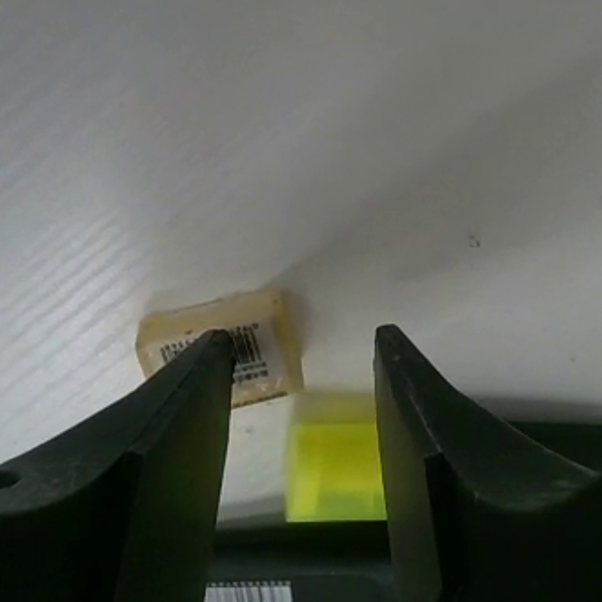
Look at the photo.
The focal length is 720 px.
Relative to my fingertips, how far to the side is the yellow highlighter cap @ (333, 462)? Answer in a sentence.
The left/right gap between the gripper fingers and the yellow highlighter cap @ (333, 462) measures 7 mm right.

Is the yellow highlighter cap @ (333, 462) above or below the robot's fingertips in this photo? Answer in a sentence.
In the photo, the yellow highlighter cap @ (333, 462) is below the robot's fingertips.

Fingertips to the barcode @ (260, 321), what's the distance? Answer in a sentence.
The barcode @ (260, 321) sits 15 mm from the gripper's fingertips.

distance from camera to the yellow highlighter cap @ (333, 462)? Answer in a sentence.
The yellow highlighter cap @ (333, 462) lies at roughly 168 mm from the camera.

